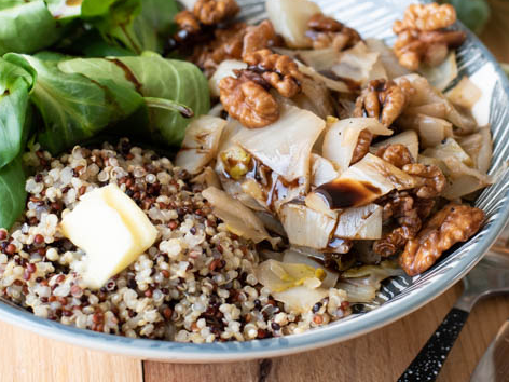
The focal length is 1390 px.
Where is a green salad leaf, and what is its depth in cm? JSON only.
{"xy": [153, 89], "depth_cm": 47.2}
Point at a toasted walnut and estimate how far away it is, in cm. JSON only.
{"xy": [440, 236], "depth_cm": 43.4}
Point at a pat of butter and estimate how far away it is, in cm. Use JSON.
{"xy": [108, 232], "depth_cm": 41.4}
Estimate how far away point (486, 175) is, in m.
0.463
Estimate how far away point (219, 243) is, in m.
0.430
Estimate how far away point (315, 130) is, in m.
0.455
